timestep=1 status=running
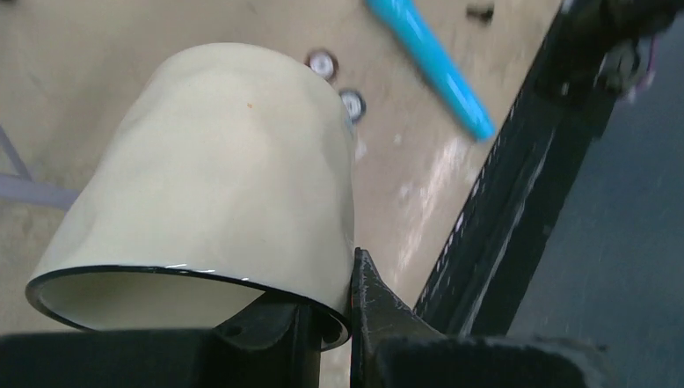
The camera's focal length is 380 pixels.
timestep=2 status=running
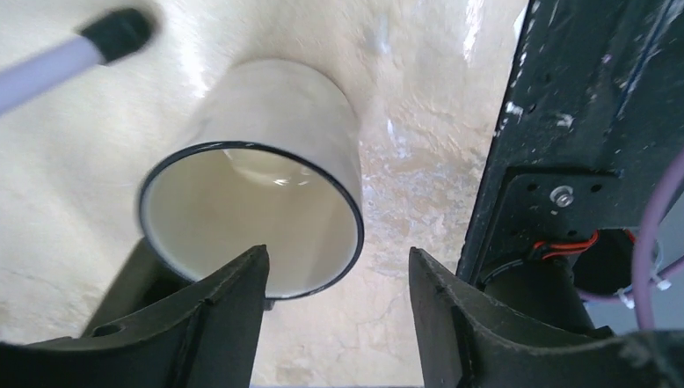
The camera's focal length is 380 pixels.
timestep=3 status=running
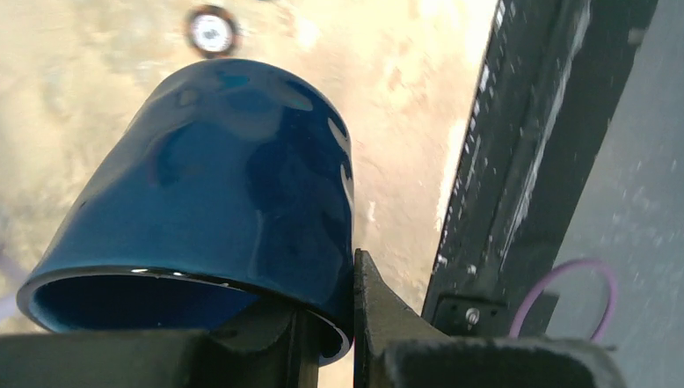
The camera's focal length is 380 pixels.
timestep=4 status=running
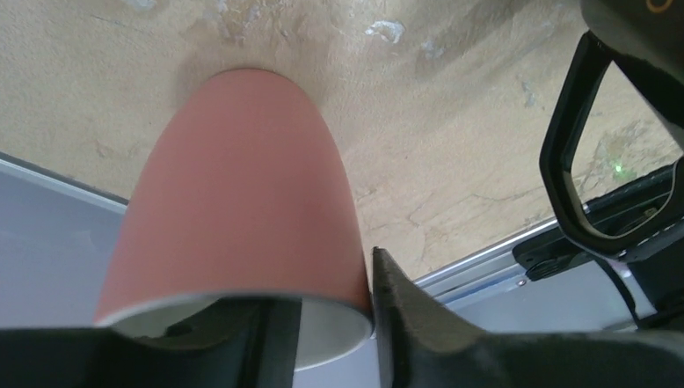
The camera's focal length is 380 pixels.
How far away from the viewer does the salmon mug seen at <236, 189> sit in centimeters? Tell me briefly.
About 10.5 cm.
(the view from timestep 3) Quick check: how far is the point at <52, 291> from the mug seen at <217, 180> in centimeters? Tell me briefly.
Close to 5.9 cm.
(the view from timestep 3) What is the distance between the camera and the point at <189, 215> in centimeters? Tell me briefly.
Approximately 8.6 cm.
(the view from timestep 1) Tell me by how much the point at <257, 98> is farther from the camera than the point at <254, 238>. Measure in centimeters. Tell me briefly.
Close to 2.1 cm.
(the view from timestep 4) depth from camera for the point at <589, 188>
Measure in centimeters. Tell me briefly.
That's 25.6 cm.
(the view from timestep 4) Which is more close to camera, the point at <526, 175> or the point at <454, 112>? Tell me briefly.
the point at <454, 112>
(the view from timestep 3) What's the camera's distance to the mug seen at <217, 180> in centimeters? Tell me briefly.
The depth is 9.3 cm.
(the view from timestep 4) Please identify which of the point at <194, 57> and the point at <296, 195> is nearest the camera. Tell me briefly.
The nearer one is the point at <296, 195>.
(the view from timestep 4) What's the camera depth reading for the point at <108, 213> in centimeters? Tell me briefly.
22.7 cm from the camera.
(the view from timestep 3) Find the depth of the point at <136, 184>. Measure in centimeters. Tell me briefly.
Depth: 9.2 cm.
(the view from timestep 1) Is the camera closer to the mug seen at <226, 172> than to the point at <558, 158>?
yes
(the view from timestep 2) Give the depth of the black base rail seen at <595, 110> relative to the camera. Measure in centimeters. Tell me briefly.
I'd say 19.8 cm.
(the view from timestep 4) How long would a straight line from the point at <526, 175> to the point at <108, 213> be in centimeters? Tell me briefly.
Around 25.7 cm, point to point.
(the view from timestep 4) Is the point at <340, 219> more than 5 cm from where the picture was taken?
yes
